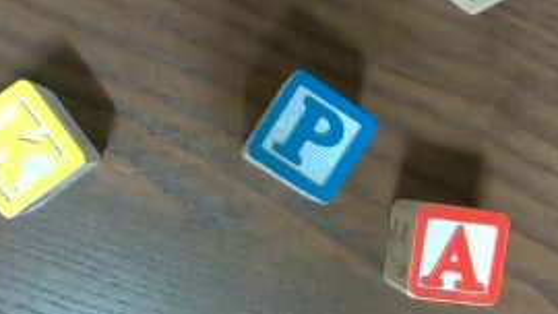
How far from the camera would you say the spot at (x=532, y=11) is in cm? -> around 24.2 centimetres
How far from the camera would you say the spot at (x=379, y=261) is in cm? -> around 23.6 centimetres
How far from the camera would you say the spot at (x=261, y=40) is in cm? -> around 23.2 centimetres
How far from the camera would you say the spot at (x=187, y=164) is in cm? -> around 22.8 centimetres
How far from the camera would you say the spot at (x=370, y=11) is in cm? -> around 23.6 centimetres
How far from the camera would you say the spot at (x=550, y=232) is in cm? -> around 24.3 centimetres
